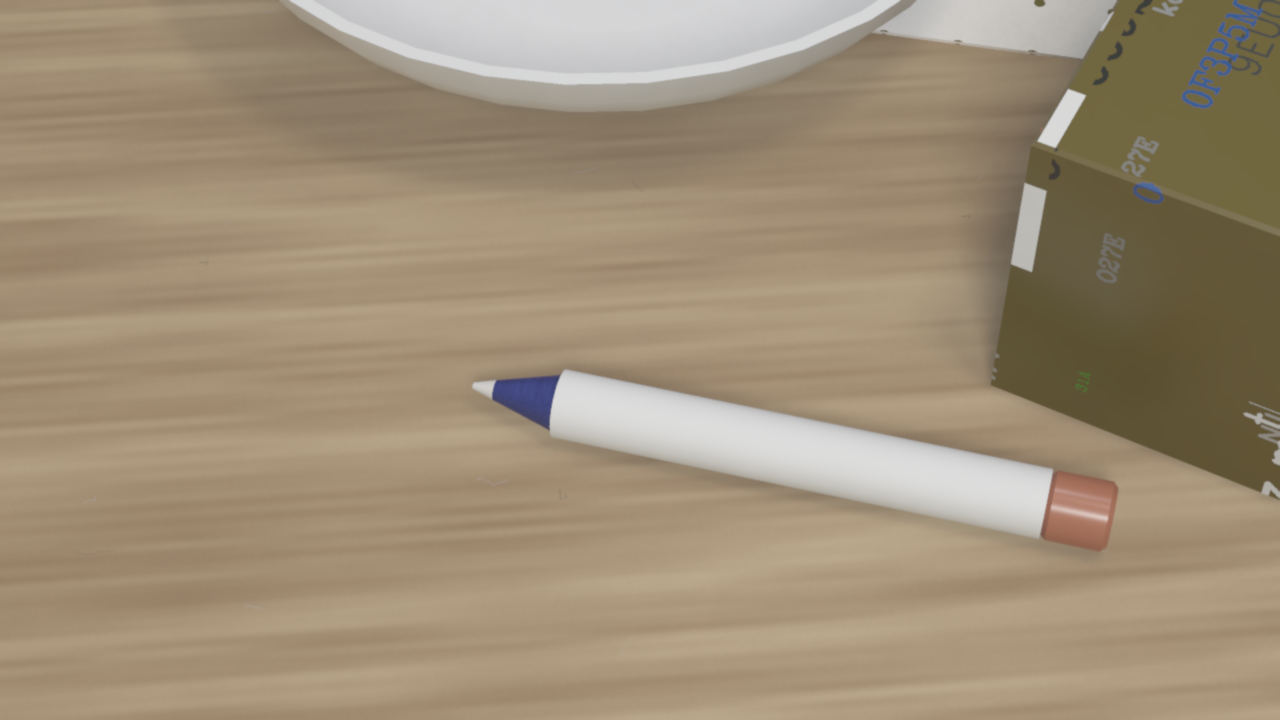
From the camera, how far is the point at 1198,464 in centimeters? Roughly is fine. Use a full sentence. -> The point at 1198,464 lies at roughly 48 cm from the camera.
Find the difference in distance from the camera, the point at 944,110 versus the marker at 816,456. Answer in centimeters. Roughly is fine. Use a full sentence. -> Along the optical axis, the point at 944,110 is offset behind the marker at 816,456 by 7 cm.
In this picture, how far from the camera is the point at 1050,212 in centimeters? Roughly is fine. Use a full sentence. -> The camera is separated from the point at 1050,212 by 45 cm.
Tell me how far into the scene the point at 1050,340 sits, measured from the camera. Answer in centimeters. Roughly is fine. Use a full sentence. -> Looking through the camera, the point at 1050,340 is about 48 cm away.
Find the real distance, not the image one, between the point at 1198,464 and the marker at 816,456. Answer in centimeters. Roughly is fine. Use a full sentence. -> Measured in 3D, the distance from the point at 1198,464 to the marker at 816,456 is 8 cm.
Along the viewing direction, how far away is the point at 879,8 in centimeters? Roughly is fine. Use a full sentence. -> From the viewpoint of this photo, the point at 879,8 is 50 cm away.
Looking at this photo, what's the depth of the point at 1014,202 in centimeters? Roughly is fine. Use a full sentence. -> The distance between the lens and the point at 1014,202 is 53 cm.
